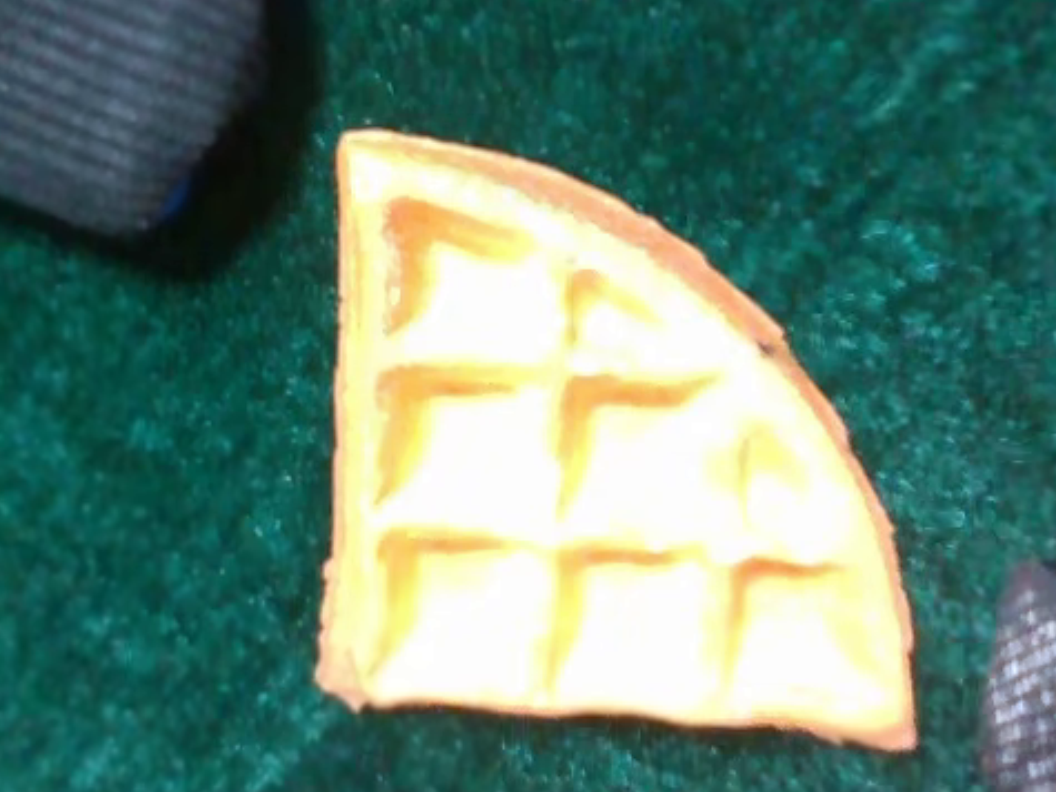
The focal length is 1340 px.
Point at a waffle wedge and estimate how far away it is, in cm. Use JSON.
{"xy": [594, 543], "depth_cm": 18.0}
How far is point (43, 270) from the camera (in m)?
0.21
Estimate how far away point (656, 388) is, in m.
0.18
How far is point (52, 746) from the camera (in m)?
0.22
